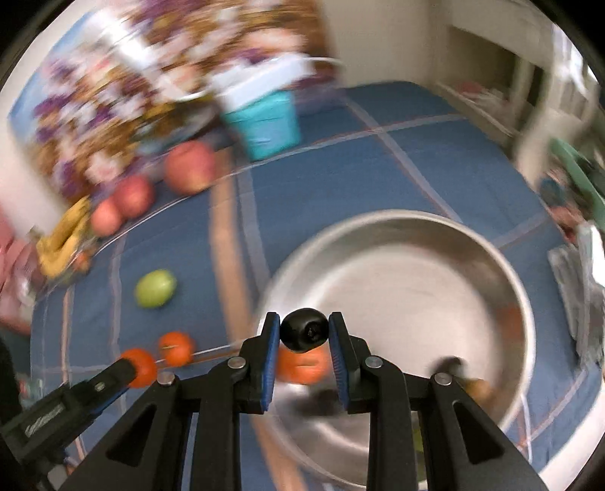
Input: What is the depth value of pixel (211, 282)? Measure in cm.
Output: 23.0 centimetres
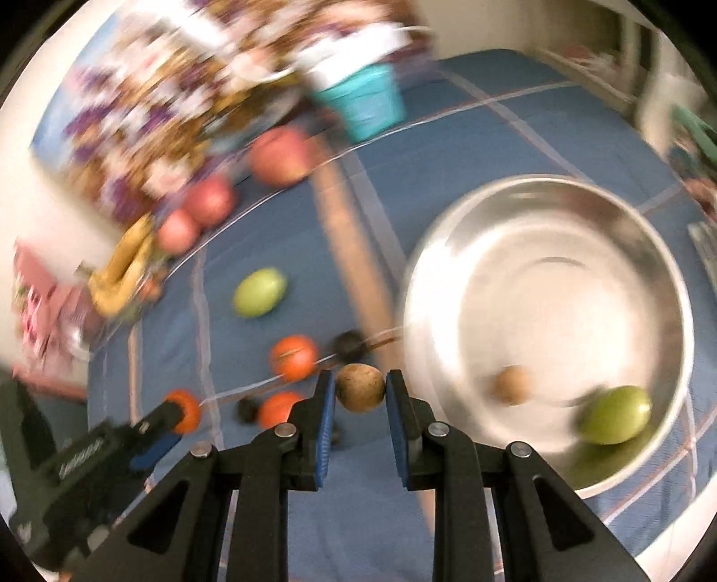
Input: What is the depth value of pixel (295, 518)? Measure in cm.
Output: 18.3 centimetres
